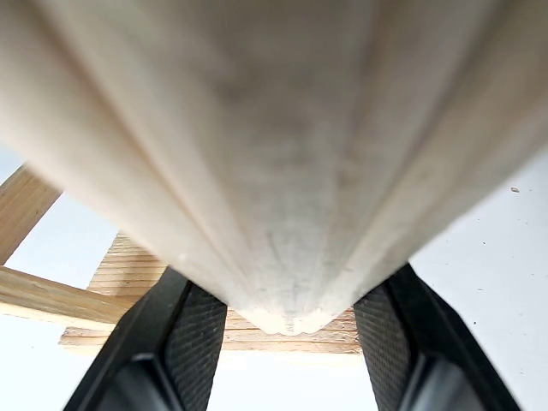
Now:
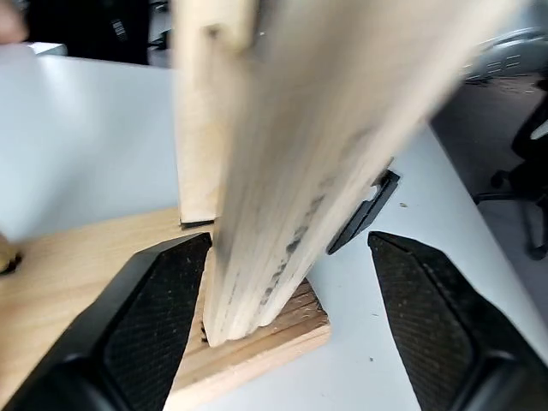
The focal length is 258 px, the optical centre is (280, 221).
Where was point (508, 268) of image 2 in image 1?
out of view
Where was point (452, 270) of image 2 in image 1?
on the gripper
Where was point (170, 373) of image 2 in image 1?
on the gripper
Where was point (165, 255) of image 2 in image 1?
on the gripper
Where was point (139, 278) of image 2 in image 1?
on the gripper
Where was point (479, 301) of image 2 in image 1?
on the gripper
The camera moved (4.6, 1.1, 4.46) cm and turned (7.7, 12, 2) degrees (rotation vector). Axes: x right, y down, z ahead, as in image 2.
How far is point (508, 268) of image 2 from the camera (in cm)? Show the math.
Match in image 1: out of view, so can't triangulate
Estimated depth: about 23.4 cm
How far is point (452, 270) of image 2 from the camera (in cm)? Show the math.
Match in image 1: it moves with the camera, so can't triangulate
Estimated depth: about 6.4 cm
